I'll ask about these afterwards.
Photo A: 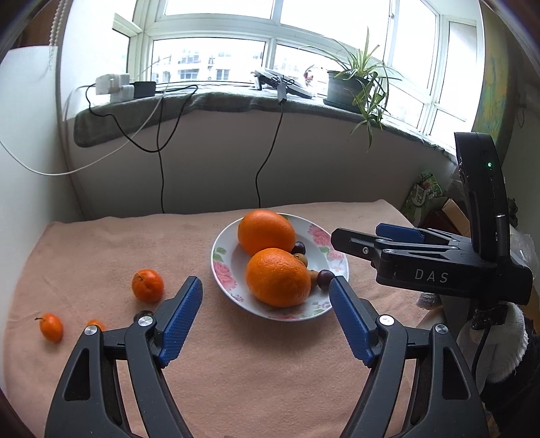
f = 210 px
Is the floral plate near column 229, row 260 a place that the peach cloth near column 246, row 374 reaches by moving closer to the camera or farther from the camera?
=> Farther.
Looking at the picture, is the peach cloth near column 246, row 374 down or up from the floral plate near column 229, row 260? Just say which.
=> Down.
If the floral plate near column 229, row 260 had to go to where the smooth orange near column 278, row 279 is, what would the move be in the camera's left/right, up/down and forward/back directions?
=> Right 0.058 m / down 0.006 m / back 0.067 m.
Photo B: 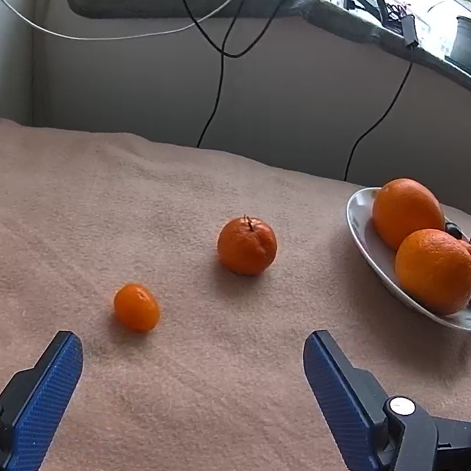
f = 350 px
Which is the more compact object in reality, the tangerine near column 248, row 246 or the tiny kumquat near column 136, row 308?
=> The tiny kumquat.
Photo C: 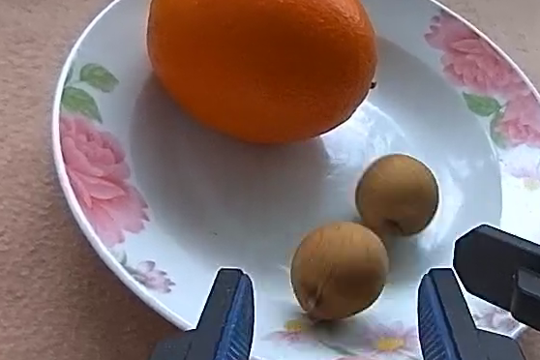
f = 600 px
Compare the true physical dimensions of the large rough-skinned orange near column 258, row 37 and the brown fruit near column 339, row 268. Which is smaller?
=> The brown fruit.
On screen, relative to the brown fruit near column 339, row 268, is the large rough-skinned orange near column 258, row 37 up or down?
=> Up.
